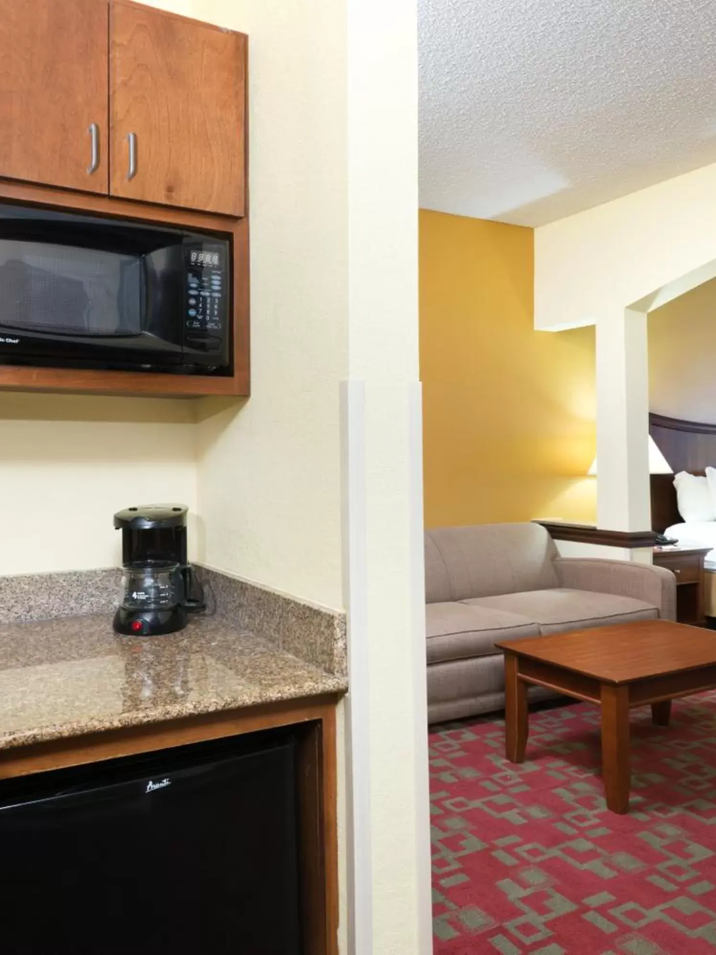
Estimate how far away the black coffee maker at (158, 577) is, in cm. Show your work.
Edges: (158, 504), (158, 634)
True size ~ 31.5 cm
Size in the image = 634 - 504 = 130 px
Focal length ~ 760 px
Depth = focal length * true size / size in the image = 760 * 31.5 / 130 = 184.2 cm
